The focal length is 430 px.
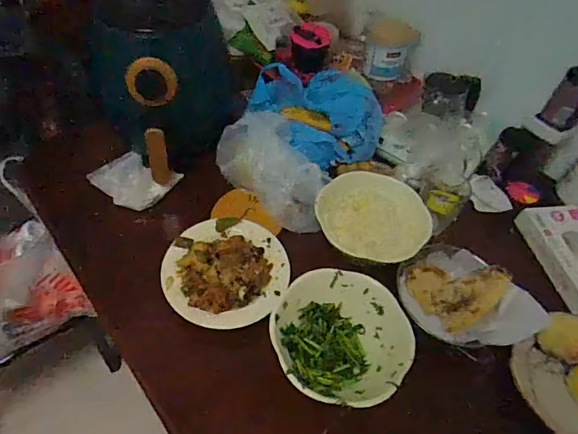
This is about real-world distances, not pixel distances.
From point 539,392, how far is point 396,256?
283 mm

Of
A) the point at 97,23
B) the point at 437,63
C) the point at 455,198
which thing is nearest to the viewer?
the point at 97,23

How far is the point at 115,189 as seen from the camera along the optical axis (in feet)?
2.67

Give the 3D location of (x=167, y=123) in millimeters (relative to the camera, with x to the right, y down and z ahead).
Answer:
(-244, -188, 849)

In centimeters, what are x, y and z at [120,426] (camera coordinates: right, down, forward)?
(-52.4, 65.0, 134.6)

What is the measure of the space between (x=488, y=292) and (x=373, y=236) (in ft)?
0.66

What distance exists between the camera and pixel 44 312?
3.086ft

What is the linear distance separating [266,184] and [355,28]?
55.7 centimetres

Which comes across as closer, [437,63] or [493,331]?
[493,331]

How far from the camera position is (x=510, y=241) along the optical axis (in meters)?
0.89

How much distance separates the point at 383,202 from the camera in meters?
0.78

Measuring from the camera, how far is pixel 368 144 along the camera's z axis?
873mm

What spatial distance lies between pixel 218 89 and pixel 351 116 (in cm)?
27.4

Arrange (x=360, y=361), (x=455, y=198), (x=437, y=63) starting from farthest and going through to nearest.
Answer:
(x=437, y=63), (x=455, y=198), (x=360, y=361)

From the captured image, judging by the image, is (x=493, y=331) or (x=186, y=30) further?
(x=186, y=30)

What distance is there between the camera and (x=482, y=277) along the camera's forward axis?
28.55 inches

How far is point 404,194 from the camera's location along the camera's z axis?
2.532 feet

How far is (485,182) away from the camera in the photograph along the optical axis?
915mm

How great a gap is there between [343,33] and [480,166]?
1.589 feet

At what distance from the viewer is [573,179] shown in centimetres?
87.3

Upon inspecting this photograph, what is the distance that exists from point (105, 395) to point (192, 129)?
0.95 meters

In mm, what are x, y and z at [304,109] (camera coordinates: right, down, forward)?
(31, -224, 895)

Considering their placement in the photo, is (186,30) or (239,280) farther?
(186,30)
